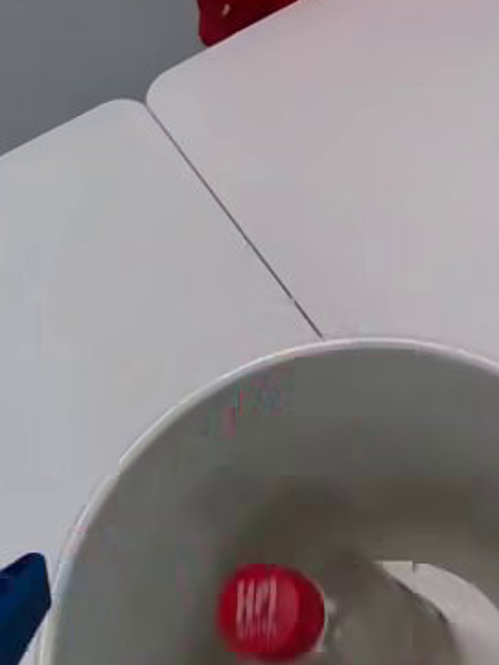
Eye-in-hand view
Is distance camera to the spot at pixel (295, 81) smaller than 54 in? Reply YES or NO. YES.
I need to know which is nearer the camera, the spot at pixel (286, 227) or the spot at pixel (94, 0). spot at pixel (286, 227)
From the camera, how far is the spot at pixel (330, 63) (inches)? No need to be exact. 28
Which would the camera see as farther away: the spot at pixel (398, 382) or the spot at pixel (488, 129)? spot at pixel (488, 129)
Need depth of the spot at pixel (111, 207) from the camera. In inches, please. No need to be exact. 26
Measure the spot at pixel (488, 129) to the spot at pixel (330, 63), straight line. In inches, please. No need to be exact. 7
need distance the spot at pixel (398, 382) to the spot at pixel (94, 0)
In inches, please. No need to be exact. 54
